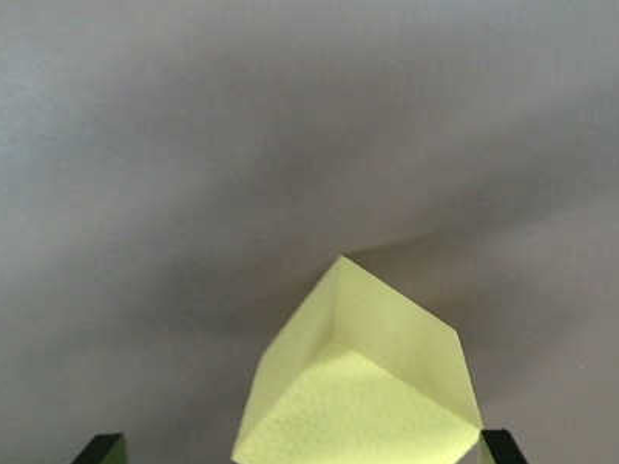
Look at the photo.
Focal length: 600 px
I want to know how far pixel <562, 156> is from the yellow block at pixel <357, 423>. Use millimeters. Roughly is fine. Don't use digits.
one hundred nineteen millimetres

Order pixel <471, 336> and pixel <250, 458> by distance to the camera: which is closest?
pixel <250, 458>

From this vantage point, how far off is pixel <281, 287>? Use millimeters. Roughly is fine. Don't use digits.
two hundred forty-six millimetres

